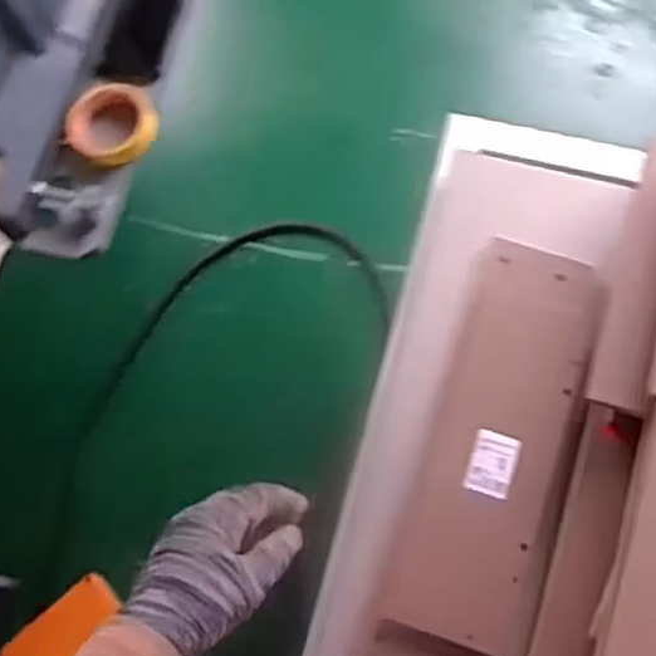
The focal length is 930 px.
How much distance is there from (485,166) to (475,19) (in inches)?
54.90

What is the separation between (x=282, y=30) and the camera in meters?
2.400

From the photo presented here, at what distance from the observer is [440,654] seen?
91.1 cm

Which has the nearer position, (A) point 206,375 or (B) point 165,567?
(B) point 165,567

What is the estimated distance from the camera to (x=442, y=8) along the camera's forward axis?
2304mm

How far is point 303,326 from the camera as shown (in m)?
1.688

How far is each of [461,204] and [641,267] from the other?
233 millimetres

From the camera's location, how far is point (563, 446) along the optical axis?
92.8 centimetres

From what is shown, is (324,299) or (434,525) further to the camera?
(324,299)

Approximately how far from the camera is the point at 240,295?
1701mm

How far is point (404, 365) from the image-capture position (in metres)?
1.015

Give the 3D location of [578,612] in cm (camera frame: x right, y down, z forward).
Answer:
(23.8, 27.0, 88.5)

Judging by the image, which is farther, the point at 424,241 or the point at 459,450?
the point at 424,241

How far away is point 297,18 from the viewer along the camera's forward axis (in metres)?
2.379

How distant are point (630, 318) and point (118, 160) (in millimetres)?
600

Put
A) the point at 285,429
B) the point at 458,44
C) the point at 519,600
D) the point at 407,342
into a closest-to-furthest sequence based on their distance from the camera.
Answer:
the point at 519,600 → the point at 407,342 → the point at 285,429 → the point at 458,44

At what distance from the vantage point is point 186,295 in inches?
67.26

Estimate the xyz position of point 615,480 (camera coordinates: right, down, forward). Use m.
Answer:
(0.280, 0.149, 0.900)

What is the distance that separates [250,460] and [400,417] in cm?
73.6

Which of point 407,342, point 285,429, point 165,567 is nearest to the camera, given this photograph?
point 165,567

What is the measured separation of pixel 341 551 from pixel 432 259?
1.095ft

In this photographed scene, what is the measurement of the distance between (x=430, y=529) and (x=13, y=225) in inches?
21.76

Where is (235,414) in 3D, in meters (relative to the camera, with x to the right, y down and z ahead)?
(-0.165, 0.154, 1.691)
